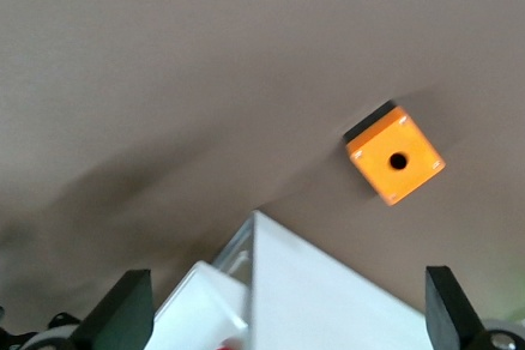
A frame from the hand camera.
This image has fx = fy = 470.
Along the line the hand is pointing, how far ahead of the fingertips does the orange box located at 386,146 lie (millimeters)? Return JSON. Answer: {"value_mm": 324}
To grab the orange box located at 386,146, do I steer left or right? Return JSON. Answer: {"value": "right"}
